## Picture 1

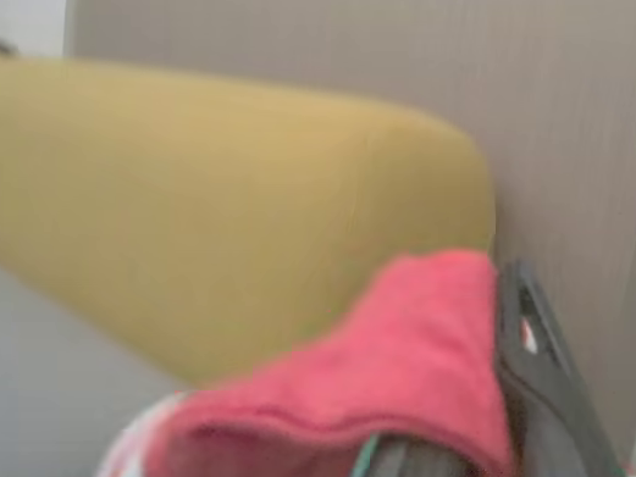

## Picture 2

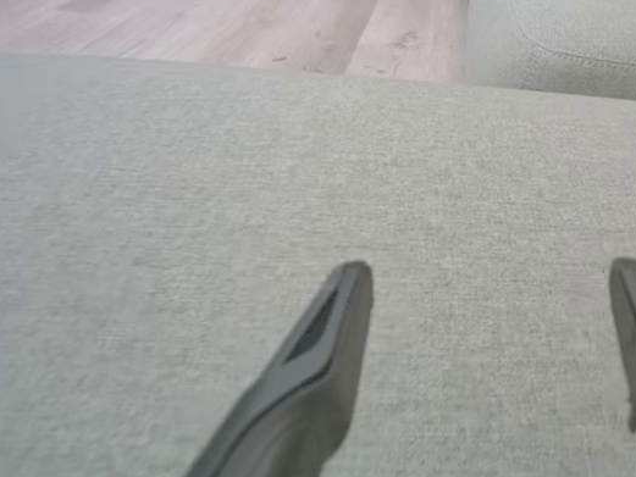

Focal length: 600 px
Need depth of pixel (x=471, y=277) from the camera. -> 20.3 cm
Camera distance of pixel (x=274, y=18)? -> 161.8 cm
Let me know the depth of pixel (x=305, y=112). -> 32.4 cm
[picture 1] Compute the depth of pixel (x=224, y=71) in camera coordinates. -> 125.8 cm
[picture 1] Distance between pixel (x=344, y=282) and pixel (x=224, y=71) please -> 75.0 cm
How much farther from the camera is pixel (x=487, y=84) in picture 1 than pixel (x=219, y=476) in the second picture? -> 75.4 cm
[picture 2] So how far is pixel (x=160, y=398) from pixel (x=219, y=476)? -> 11.4 cm
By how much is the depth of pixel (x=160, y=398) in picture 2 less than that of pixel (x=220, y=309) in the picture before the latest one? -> 56.0 cm
